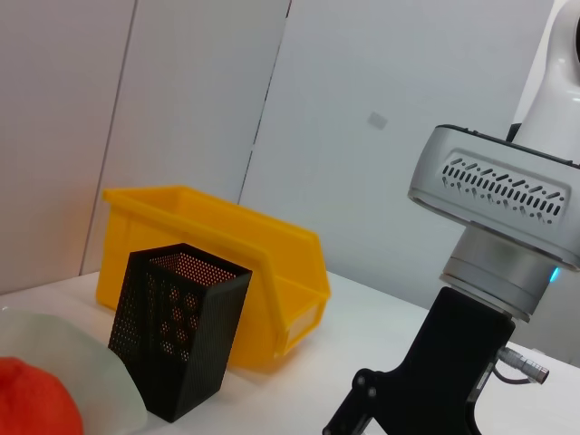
### Quick check: how far is the holder at <177, 331> from the bin at <273, 273>? In cm, please.
11.5 cm

### Which is more close to camera, the holder at <177, 331> or the bin at <273, 273>?
The holder

### Teleop here, how wide is the holder at <177, 331> so I can set the jaws? In cm, please.
9.7 cm

